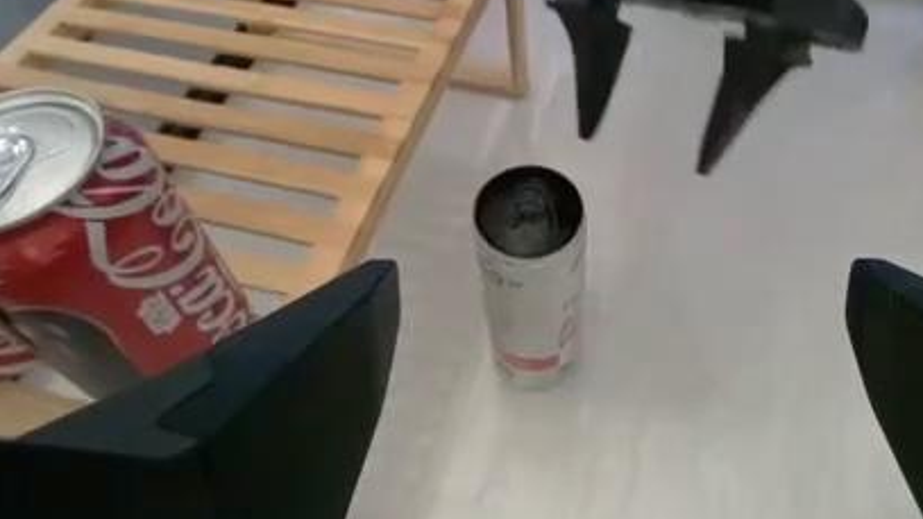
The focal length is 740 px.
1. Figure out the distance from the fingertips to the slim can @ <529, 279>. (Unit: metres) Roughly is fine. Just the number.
0.25
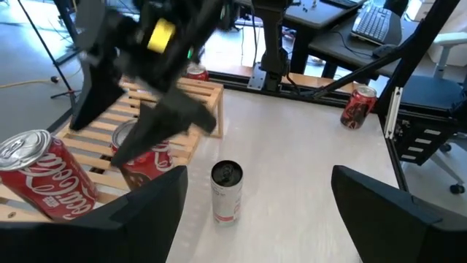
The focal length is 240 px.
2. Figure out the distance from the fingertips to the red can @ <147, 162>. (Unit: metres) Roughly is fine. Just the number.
0.21
